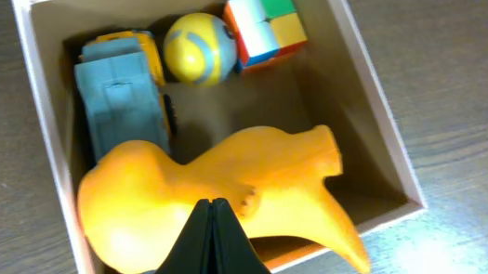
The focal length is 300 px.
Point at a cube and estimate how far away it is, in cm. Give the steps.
Position in the image: (261, 18)
Opposite edges: (235, 35), (297, 14)
Size in the image = √((297 - 235)² + (35 - 14)²) = 65 px
Physical size ≈ 5.1 cm
Depth = focal length × physical size / size in the image = 300 × 5.1 / 65 = 23.5 cm
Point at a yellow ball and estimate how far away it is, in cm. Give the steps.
Position in the image: (201, 54)
Opposite edges: (164, 49), (235, 49)
Size in the image = 235 - 164 = 71 px
Physical size ≈ 5.3 cm
Depth = focal length × physical size / size in the image = 300 × 5.3 / 71 = 22.4 cm
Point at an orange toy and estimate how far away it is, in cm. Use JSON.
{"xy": [265, 170], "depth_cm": 14.4}
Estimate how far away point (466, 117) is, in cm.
29.4
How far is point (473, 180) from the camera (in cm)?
28.4
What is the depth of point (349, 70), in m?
0.193
